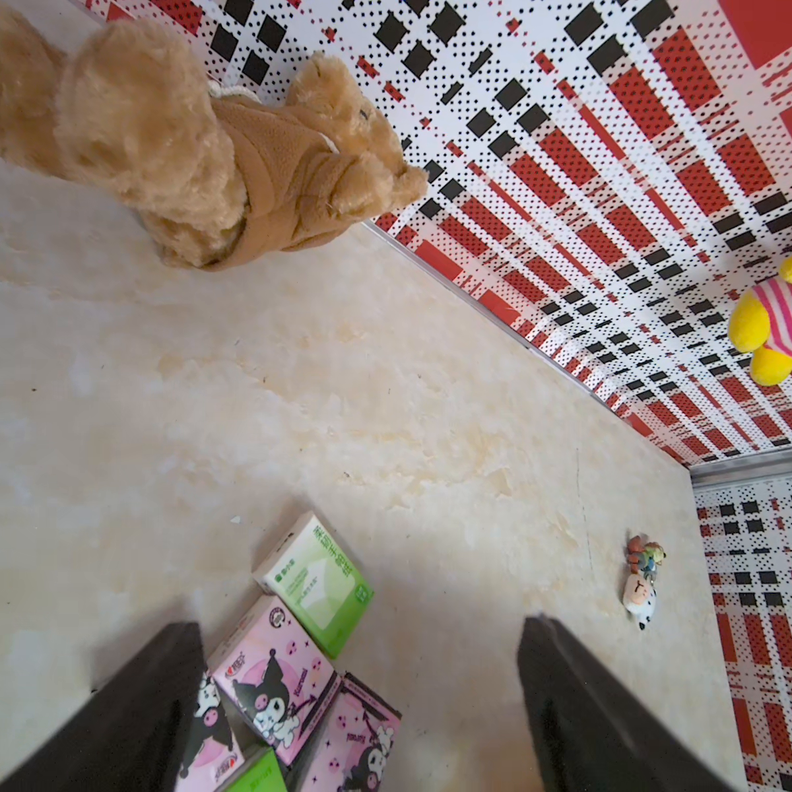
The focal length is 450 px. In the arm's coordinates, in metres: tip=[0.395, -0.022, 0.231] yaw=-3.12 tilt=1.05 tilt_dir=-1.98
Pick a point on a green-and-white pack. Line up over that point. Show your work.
Green-and-white pack: pixel (307, 570)
Spot straight below the gripper: (135, 627)
Offset right in the image ≈ 0.096 m
Offset up in the image ≈ 0.031 m
Image right, in the arm's axes = (cos(yaw), sin(yaw)) = (cos(-3.12), sin(-3.12)) = (-1.000, -0.022)
Image up, in the arm's axes = (-sin(yaw), cos(yaw)) = (0.022, -1.000)
Move = offset right × image right + offset up × image up = 0.096 × (-1.000, -0.022) + 0.031 × (0.022, -1.000) = (-0.095, -0.033) m
Target = tip + move = (0.395, -0.022) + (-0.095, -0.033) = (0.300, -0.055) m
Length of the move = √((-0.095)² + (-0.033)²) = 0.101 m
Lined up to begin with (within 0.02 m)? 0.101 ≥ 0.02, so no
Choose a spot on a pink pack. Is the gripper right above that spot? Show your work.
Pink pack: pixel (276, 678)
Spot straight below the gripper: (135, 627)
Offset right in the image ≈ 0.078 m
Offset up in the image ≈ -0.026 m
Image right, in the arm's axes = (cos(yaw), sin(yaw)) = (cos(-3.12), sin(-3.12)) = (-1.000, -0.022)
Image up, in the arm's axes = (-sin(yaw), cos(yaw)) = (0.022, -1.000)
Move = offset right × image right + offset up × image up = 0.078 × (-1.000, -0.022) + (-0.026) × (0.022, -1.000) = (-0.079, 0.024) m
Target = tip + move = (0.395, -0.022) + (-0.079, 0.024) = (0.316, 0.002) m
Length of the move = √((-0.079)² + 0.024²) = 0.083 m
Lined up (within 0.02 m)? 0.083 ≥ 0.02, so no
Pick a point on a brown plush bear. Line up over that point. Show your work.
Brown plush bear: pixel (241, 179)
Spot straight below the gripper: (135, 627)
Offset right in the image ≈ -0.007 m (as if seen from straight overhead; perspective puts the point's pixel right of the landing spot)
Offset up in the image ≈ 0.229 m
Image right, in the arm's axes = (cos(yaw), sin(yaw)) = (cos(-3.12), sin(-3.12)) = (-1.000, -0.022)
Image up, in the arm's axes = (-sin(yaw), cos(yaw)) = (0.022, -1.000)
Move = offset right × image right + offset up × image up = -0.007 × (-1.000, -0.022) + 0.229 × (0.022, -1.000) = (0.012, -0.229) m
Target = tip + move = (0.395, -0.022) + (0.012, -0.229) = (0.407, -0.251) m
Length of the move = √(0.012² + (-0.229)²) = 0.229 m
Lined up to begin with (within 0.02 m)? 0.229 ≥ 0.02, so no
